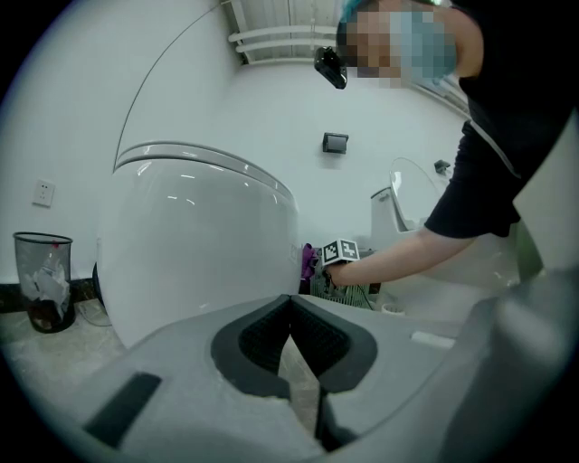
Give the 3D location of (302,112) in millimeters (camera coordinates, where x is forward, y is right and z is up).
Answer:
(956, 111, 994)

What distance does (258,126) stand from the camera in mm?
973

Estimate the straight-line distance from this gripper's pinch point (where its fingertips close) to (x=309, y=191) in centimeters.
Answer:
86.6

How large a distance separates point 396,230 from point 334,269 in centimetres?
35.2

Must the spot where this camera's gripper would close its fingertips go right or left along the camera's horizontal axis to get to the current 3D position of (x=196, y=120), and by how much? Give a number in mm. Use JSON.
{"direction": "left", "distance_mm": 776}

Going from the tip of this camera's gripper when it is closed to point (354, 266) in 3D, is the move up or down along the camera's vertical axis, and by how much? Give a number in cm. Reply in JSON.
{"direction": "down", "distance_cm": 4.2}

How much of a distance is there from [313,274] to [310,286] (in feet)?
0.653

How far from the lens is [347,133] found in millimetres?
917

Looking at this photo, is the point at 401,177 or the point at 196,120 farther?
the point at 196,120

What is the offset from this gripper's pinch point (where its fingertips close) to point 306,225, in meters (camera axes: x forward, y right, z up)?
(0.780, 0.101, 0.074)

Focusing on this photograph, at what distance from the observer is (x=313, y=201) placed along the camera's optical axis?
2.955 feet

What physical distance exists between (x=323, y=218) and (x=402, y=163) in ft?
1.881

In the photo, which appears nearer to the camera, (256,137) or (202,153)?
(202,153)

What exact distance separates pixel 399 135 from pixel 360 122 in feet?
1.302

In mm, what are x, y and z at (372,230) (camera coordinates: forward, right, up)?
(665, 441, -7)

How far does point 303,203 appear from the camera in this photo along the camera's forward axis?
90.4cm

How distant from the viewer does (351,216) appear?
0.875 metres

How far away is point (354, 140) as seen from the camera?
0.910 m

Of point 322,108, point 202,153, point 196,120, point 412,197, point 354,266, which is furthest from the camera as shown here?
point 322,108

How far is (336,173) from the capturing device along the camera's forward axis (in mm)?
904

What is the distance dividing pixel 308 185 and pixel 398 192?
1.829ft

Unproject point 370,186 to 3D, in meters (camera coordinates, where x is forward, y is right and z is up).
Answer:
(0.881, 0.584, 0.305)

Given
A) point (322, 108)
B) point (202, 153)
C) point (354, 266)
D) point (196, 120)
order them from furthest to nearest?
point (322, 108) → point (196, 120) → point (354, 266) → point (202, 153)

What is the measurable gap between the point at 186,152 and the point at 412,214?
2.430 ft

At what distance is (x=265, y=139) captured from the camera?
0.958 meters

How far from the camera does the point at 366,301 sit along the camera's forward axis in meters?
0.555
